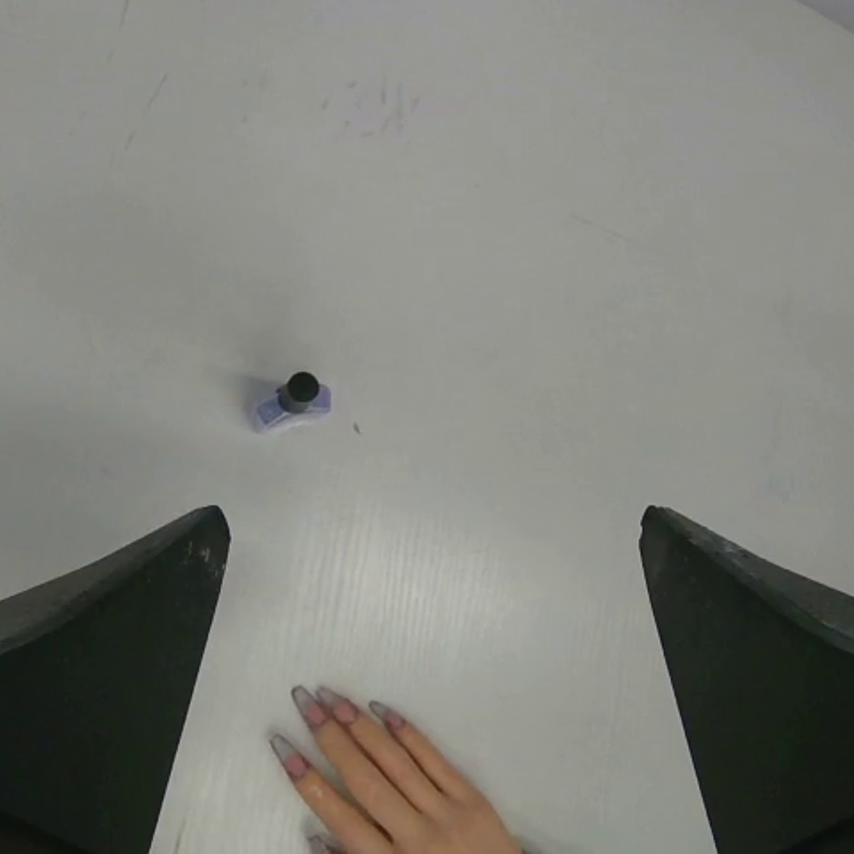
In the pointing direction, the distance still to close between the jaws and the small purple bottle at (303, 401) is 134mm.
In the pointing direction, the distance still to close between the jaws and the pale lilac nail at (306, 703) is 43mm.
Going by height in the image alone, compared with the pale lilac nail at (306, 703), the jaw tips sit higher.
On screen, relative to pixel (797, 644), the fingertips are higher.
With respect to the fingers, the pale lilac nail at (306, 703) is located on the left.
